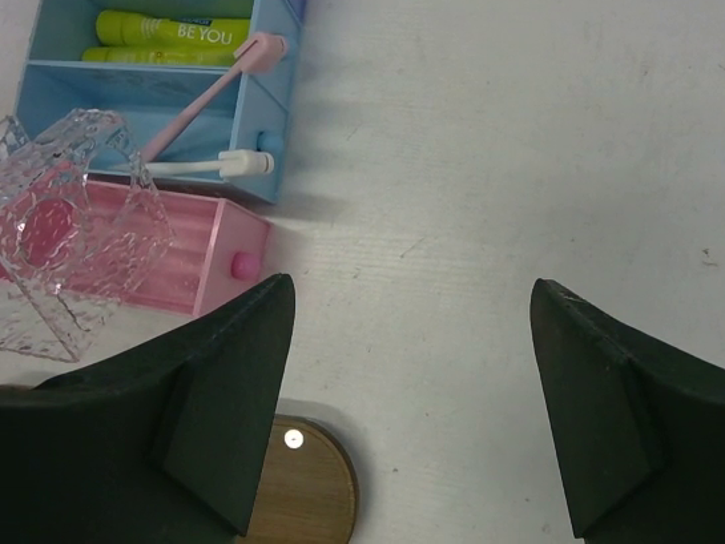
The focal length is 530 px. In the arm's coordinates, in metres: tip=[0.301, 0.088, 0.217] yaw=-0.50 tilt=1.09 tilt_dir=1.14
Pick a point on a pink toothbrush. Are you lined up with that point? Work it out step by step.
Pink toothbrush: pixel (258, 55)
Where the gripper would land if it went straight down: (454, 318)
Error right in the image ≈ -0.109 m
Error up in the image ≈ 0.151 m
Image right, in the arm's axes = (cos(yaw), sin(yaw)) = (cos(-0.50), sin(-0.50)) = (0.878, -0.479)
Image up, in the arm's axes = (-sin(yaw), cos(yaw)) = (0.479, 0.878)
Move = error right × image right + error up × image up = -0.109 × (0.878, -0.479) + 0.151 × (0.479, 0.878) = (-0.023, 0.185) m
Goal = tip + move = (0.301, 0.088) + (-0.023, 0.185) = (0.278, 0.273) m
Distance to move = √((-0.023)² + 0.185²) = 0.186 m
Lined up (within 0.02 m)? 0.186 ≥ 0.02, so no
